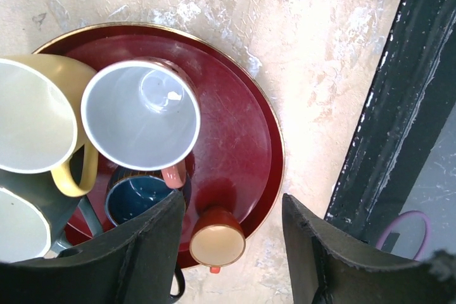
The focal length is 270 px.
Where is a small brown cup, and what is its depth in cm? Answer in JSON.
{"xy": [217, 237], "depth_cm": 30.8}
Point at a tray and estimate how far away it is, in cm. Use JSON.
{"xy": [247, 126], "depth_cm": 31.3}
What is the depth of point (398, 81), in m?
0.313
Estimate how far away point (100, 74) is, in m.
0.175
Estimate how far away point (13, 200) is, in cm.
19.5
